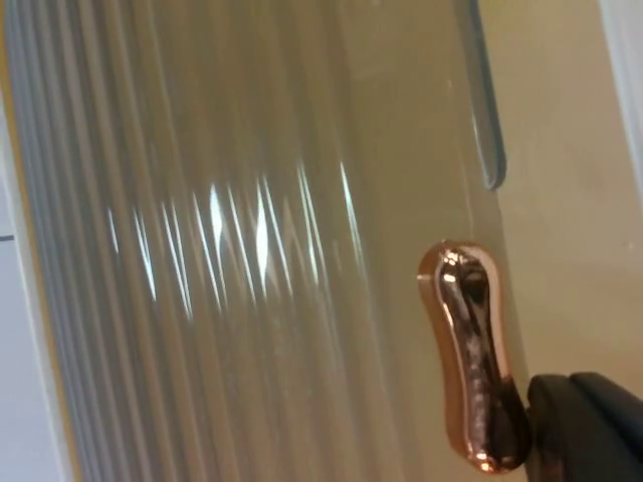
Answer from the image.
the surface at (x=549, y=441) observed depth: 4.1 inches
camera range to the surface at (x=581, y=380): 4.5 inches
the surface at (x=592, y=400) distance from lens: 4.1 inches
